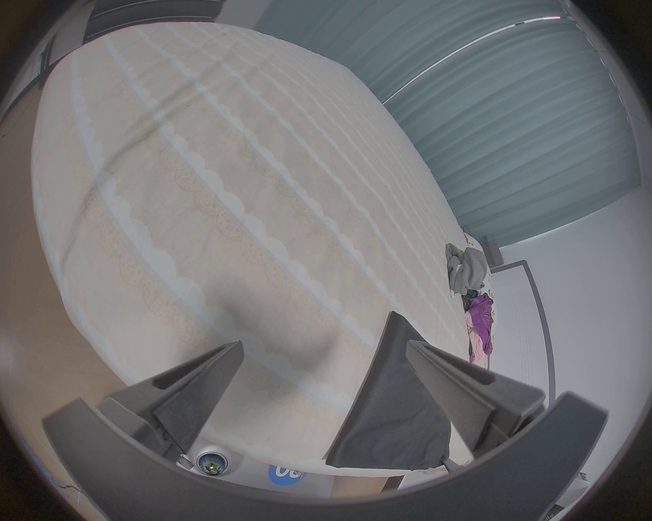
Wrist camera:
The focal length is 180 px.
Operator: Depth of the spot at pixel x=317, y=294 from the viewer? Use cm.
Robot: 17.0 cm from the camera.
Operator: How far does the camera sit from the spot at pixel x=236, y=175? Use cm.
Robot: Close to 14.8 cm.
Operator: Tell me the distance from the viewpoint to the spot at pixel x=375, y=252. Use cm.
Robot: About 25.3 cm from the camera.
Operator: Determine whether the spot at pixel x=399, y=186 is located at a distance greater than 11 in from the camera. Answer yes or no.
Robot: yes
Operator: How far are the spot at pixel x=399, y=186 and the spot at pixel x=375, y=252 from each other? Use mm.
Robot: Looks like 273 mm.
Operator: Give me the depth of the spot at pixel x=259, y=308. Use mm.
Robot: Roughly 132 mm from the viewpoint.
